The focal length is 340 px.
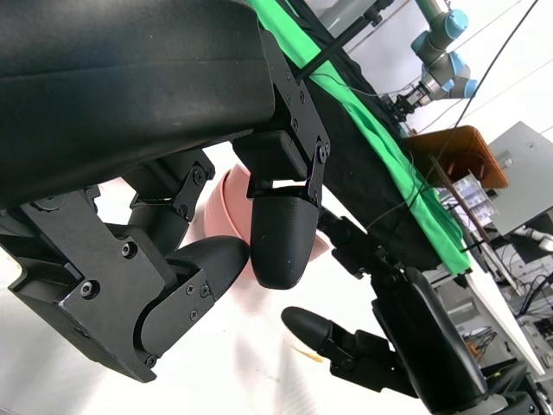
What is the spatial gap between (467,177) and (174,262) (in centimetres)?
107.0

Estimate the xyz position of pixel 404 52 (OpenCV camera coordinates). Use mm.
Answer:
(621, -780, 1708)

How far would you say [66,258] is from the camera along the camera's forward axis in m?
0.071

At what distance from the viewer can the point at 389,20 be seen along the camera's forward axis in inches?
64.58

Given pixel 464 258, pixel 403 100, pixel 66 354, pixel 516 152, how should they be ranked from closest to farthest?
1. pixel 66 354
2. pixel 464 258
3. pixel 403 100
4. pixel 516 152

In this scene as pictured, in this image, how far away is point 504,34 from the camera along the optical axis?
1664 mm

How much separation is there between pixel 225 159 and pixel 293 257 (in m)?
0.322

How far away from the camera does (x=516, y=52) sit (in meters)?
1.723

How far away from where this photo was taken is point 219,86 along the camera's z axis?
7.9 cm

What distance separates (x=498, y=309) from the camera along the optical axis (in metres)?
1.429

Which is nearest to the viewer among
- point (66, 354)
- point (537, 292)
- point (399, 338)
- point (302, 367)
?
point (66, 354)

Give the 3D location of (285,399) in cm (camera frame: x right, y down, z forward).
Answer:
(0.4, 16.2, 28.8)

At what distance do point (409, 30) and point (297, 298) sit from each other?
1.701 metres

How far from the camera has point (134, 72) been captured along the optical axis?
6.1cm

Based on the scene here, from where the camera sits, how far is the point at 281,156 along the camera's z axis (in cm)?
13.1

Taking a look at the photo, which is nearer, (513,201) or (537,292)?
(513,201)

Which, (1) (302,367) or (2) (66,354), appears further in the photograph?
(1) (302,367)

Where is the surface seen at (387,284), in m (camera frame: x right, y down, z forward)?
(0.070, 0.051, 0.226)

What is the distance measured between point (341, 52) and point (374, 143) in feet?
1.573

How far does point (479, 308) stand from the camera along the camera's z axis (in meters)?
1.340

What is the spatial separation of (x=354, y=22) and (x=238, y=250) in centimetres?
71.4

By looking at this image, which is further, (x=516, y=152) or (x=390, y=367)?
(x=516, y=152)

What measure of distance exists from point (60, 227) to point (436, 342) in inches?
7.99
